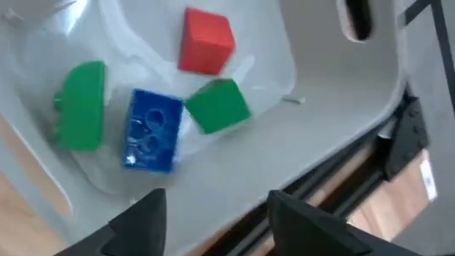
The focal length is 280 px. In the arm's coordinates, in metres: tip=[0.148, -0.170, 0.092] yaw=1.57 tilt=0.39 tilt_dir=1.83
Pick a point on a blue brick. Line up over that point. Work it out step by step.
Blue brick: pixel (152, 131)
Spot straight below the gripper: (172, 157)
Error right in the image ≈ -0.011 m
Error up in the image ≈ 0.017 m
Image right, in the arm's axes = (cos(yaw), sin(yaw)) = (cos(1.57), sin(1.57)) = (0.001, 1.000)
Image up, in the arm's axes = (-sin(yaw), cos(yaw)) = (-1.000, 0.001)
Move = error right × image right + error up × image up = -0.011 × (0.001, 1.000) + 0.017 × (-1.000, 0.001) = (-0.017, -0.011) m
Goal = tip + move = (0.148, -0.170) + (-0.017, -0.011) = (0.131, -0.181) m
Length of the move = √((-0.017)² + (-0.011)²) = 0.02025 m
Lined up already (within 0.02 m)? 0.02025 ≥ 0.02, so no
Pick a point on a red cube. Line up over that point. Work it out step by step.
Red cube: pixel (206, 41)
Spot straight below the gripper: (172, 157)
Error right in the image ≈ 0.027 m
Error up in the image ≈ 0.069 m
Image right, in the arm's axes = (cos(yaw), sin(yaw)) = (cos(1.57), sin(1.57)) = (0.001, 1.000)
Image up, in the arm's axes = (-sin(yaw), cos(yaw)) = (-1.000, 0.001)
Move = error right × image right + error up × image up = 0.027 × (0.001, 1.000) + 0.069 × (-1.000, 0.001) = (-0.069, 0.027) m
Goal = tip + move = (0.148, -0.170) + (-0.069, 0.027) = (0.079, -0.143) m
Length of the move = √((-0.069)² + 0.027²) = 0.074 m
Lined up already (within 0.02 m)? 0.074 ≥ 0.02, so no
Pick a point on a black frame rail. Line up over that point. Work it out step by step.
Black frame rail: pixel (362, 188)
Spot straight below the gripper: (172, 157)
Error right in the image ≈ 0.207 m
Error up in the image ≈ -0.060 m
Image right, in the arm's axes = (cos(yaw), sin(yaw)) = (cos(1.57), sin(1.57)) = (0.001, 1.000)
Image up, in the arm's axes = (-sin(yaw), cos(yaw)) = (-1.000, 0.001)
Move = error right × image right + error up × image up = 0.207 × (0.001, 1.000) + (-0.060) × (-1.000, 0.001) = (0.060, 0.207) m
Goal = tip + move = (0.148, -0.170) + (0.060, 0.207) = (0.208, 0.037) m
Length of the move = √(0.060² + 0.207²) = 0.216 m
Lined up already (within 0.02 m)? 0.216 ≥ 0.02, so no
